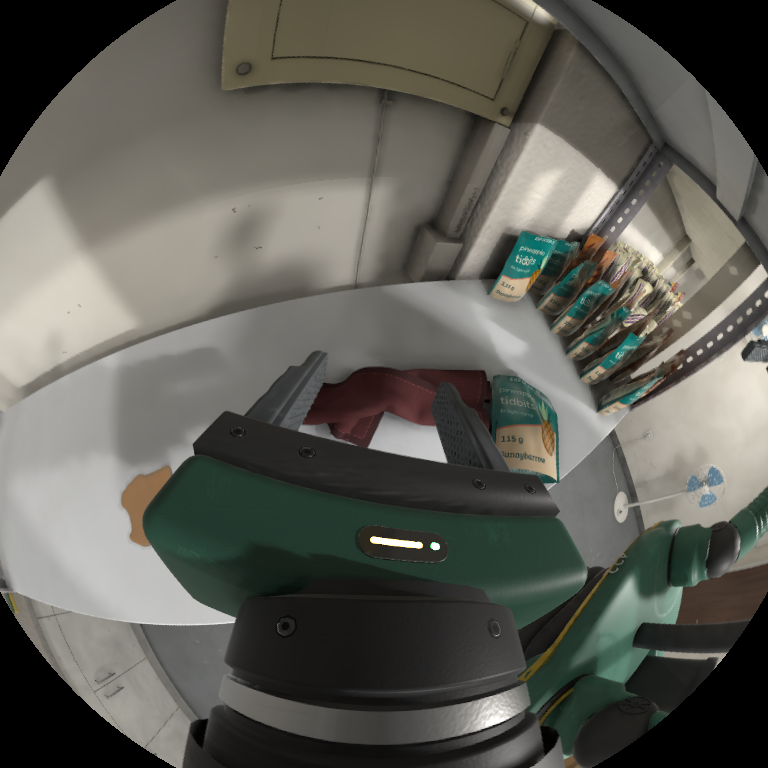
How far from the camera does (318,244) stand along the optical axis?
0.299 meters

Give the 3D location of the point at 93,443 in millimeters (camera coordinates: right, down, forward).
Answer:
(-314, 64, 153)

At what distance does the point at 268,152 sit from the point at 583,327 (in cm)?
55.6

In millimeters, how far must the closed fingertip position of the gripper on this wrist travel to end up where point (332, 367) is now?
84

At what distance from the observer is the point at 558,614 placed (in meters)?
0.275

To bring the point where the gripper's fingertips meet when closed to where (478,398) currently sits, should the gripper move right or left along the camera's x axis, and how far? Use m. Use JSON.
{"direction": "right", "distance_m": 0.099}

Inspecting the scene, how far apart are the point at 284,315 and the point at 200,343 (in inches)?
3.93

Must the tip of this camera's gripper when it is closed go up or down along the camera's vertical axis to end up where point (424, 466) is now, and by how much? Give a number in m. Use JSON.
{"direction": "down", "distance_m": 0.025}

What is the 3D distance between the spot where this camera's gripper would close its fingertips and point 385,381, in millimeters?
39

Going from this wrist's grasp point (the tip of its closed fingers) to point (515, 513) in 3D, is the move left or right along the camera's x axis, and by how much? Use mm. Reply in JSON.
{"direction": "right", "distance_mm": 40}

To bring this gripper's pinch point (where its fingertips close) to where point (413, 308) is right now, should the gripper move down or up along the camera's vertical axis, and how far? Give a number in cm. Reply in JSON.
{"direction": "up", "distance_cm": 9.0}

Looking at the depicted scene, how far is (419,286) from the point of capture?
1.083 feet

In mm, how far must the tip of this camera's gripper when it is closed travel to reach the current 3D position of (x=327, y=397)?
59

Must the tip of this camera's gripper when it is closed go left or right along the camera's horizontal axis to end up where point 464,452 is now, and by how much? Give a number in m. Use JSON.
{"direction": "right", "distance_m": 0.040}

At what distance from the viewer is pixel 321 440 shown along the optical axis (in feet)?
0.239

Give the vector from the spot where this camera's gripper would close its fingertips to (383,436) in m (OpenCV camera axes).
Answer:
(0.001, 0.048, 0.047)

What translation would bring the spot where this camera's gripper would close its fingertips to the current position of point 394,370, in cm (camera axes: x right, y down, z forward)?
(1.1, -1.1, 4.8)

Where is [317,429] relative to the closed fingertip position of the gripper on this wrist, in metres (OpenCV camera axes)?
(-0.056, 0.041, 0.037)

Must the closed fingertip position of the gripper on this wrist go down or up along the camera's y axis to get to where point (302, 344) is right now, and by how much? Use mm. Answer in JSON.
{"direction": "up", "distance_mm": 39}

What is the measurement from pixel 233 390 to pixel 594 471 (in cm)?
272.8
